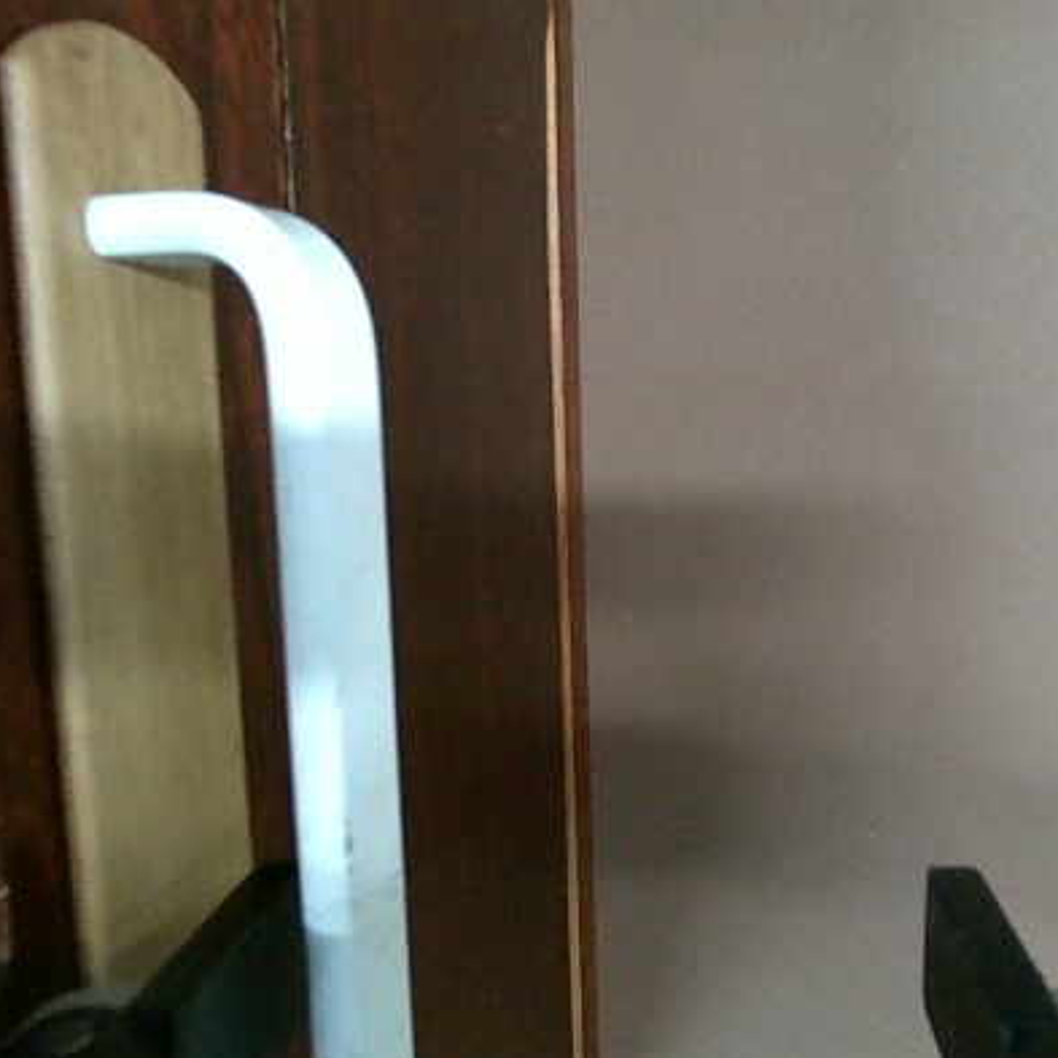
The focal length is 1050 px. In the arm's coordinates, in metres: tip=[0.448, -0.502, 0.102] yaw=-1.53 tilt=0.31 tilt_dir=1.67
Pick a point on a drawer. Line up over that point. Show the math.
Drawer: at (421, 542)
Where the gripper would land: (776, 719)
Error right in the picture ≈ -0.055 m
Error up in the picture ≈ 0.054 m
Picture right, in the arm's axes = (cos(yaw), sin(yaw)) = (cos(-1.53), sin(-1.53)) = (0.041, -0.999)
Picture up, in the arm's axes = (-sin(yaw), cos(yaw)) = (0.999, 0.041)
Move = error right × picture right + error up × picture up = -0.055 × (0.041, -0.999) + 0.054 × (0.999, 0.041) = (0.052, 0.057) m
Target = tip + move = (0.448, -0.502) + (0.052, 0.057) = (0.500, -0.445) m
Length of the move = √(0.052² + 0.057²) = 0.077 m
Lined up before the move (within 0.02 m)? 0.077 ≥ 0.02, so no
